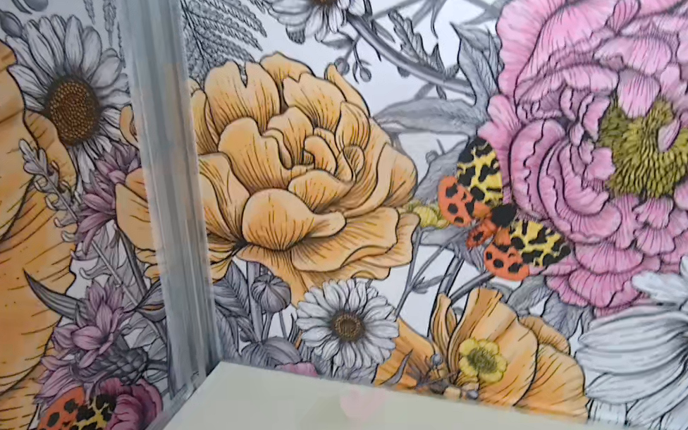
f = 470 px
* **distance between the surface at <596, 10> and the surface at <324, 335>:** 44.9 centimetres
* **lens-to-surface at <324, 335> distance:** 60.5 centimetres
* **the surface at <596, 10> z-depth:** 40.1 centimetres
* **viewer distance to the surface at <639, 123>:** 41.3 centimetres
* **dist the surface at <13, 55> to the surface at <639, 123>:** 51.8 centimetres
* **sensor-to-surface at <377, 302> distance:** 56.6 centimetres
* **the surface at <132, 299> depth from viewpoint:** 55.7 centimetres
